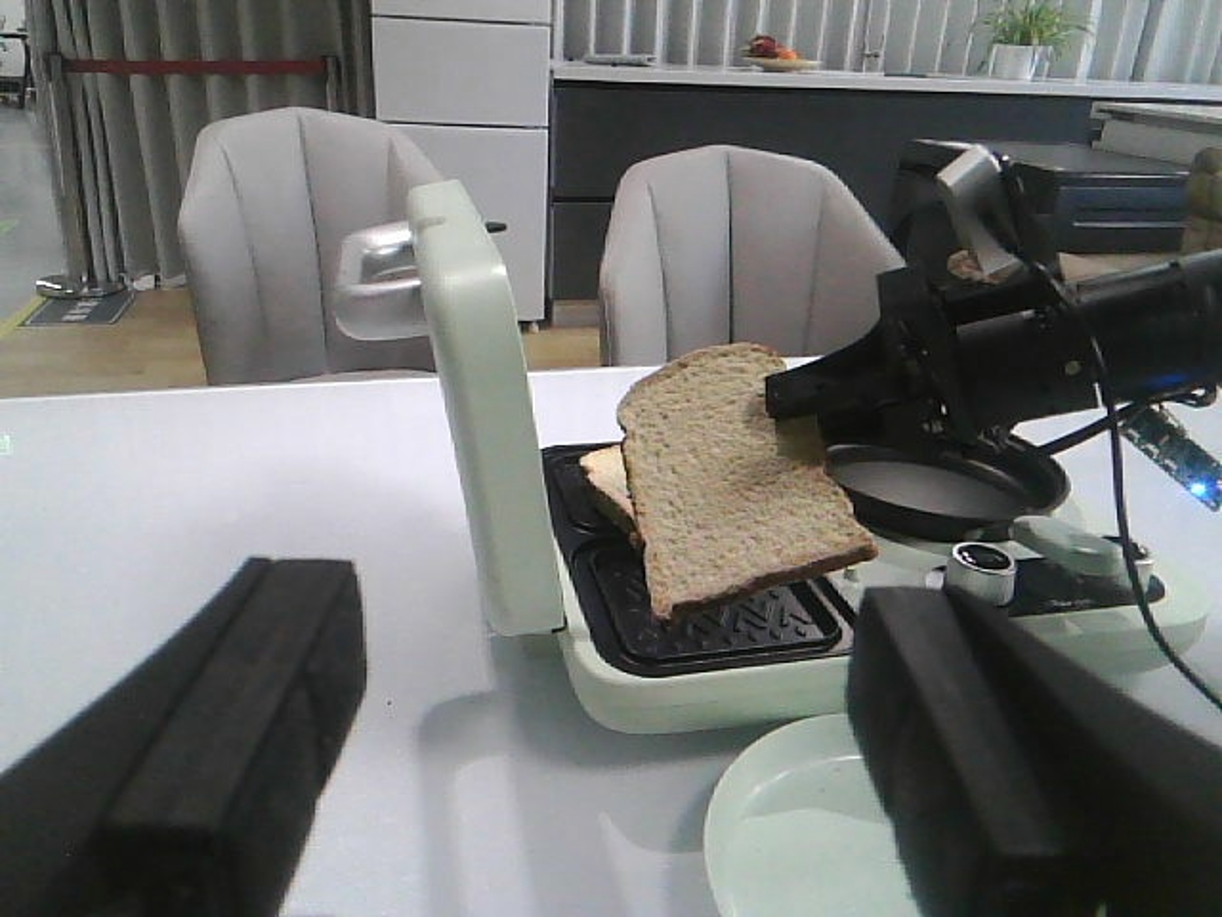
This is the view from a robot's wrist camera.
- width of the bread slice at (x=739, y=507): 0.094m.
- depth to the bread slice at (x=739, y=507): 0.432m.
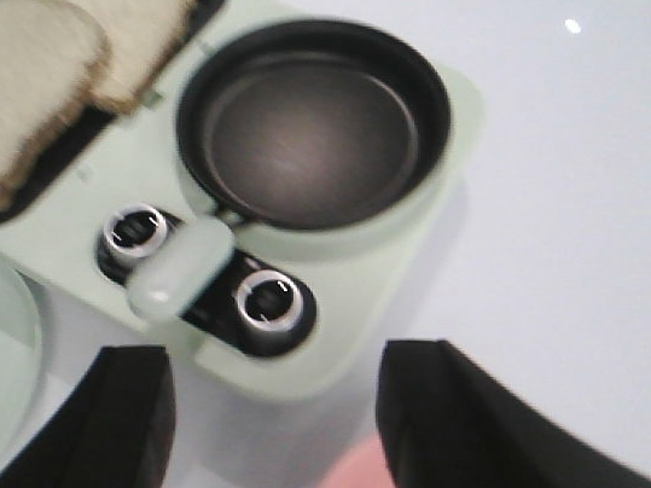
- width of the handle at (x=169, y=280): 0.029m.
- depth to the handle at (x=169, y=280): 0.280m.
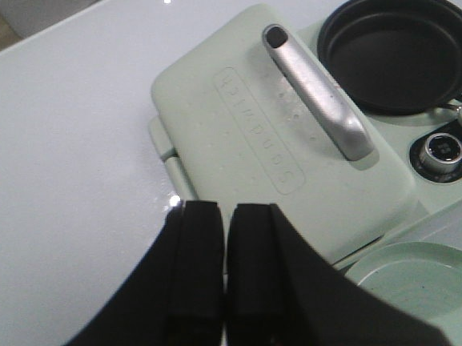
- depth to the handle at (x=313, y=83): 0.310m.
